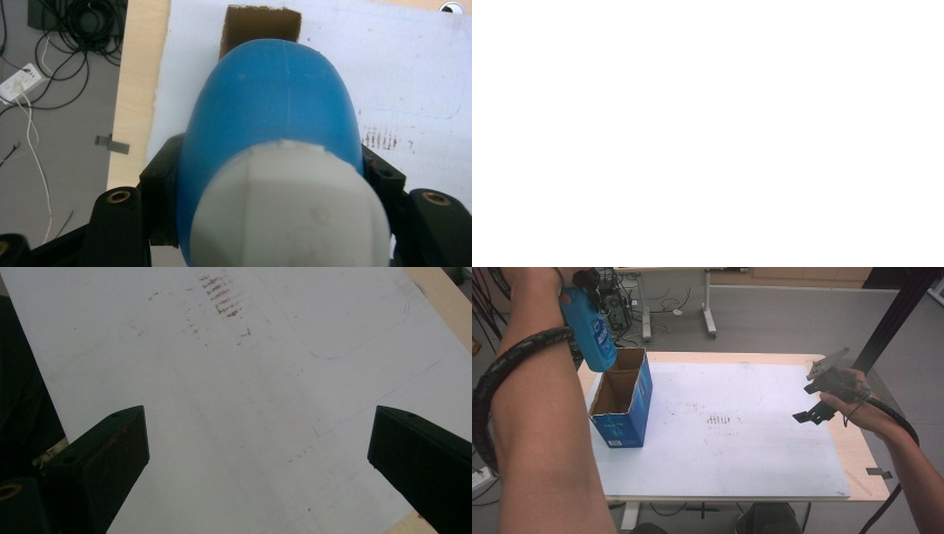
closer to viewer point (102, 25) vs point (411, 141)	point (411, 141)
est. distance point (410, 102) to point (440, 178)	6.6 inches
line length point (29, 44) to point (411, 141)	60.5 inches
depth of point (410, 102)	18.8 inches
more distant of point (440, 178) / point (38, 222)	point (38, 222)
